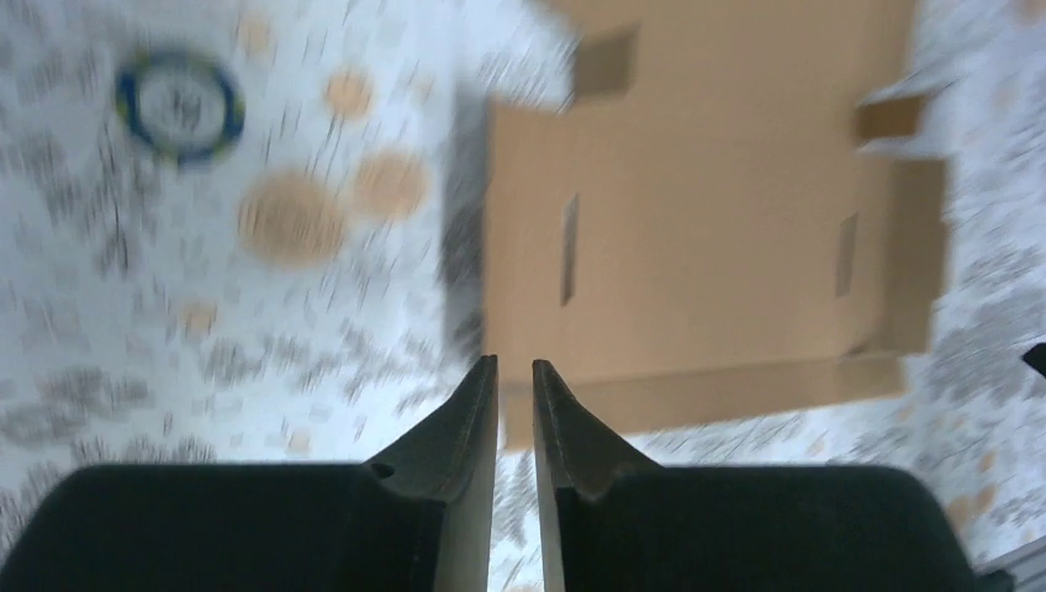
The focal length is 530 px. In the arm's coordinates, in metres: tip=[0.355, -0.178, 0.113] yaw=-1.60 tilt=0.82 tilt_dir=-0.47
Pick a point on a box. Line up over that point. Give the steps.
Box: at (713, 265)
Spot straight below the gripper: (429, 312)
Error right in the picture ~ 0.156 m
Error up in the picture ~ 0.017 m
Picture right, in the arm's axes = (cos(yaw), sin(yaw)) = (cos(-1.60), sin(-1.60)) = (-0.029, -1.000)
Picture up, in the arm's axes = (-sin(yaw), cos(yaw)) = (1.000, -0.029)
Move = error right * picture right + error up * picture up = 0.156 * (-0.029, -1.000) + 0.017 * (1.000, -0.029) = (0.012, -0.156) m
Goal = tip + move = (0.355, -0.178) + (0.012, -0.156) = (0.367, -0.334) m
Length of the move = sqrt(0.012**2 + (-0.156)**2) = 0.156 m
Lined up to begin with (within 0.02 m)? 0.156 >= 0.02, so no
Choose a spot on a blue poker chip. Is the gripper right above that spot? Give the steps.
Blue poker chip: at (179, 101)
Spot straight below the gripper: (429, 312)
Error right in the picture ~ -0.090 m
Error up in the picture ~ 0.083 m
Picture right, in the arm's axes = (cos(yaw), sin(yaw)) = (cos(-1.60), sin(-1.60)) = (-0.029, -1.000)
Picture up, in the arm's axes = (-sin(yaw), cos(yaw)) = (1.000, -0.029)
Move = error right * picture right + error up * picture up = -0.090 * (-0.029, -1.000) + 0.083 * (1.000, -0.029) = (0.086, 0.088) m
Goal = tip + move = (0.355, -0.178) + (0.086, 0.088) = (0.441, -0.090) m
Length of the move = sqrt(0.086**2 + 0.088**2) = 0.123 m
Lined up (within 0.02 m)? 0.123 >= 0.02, so no
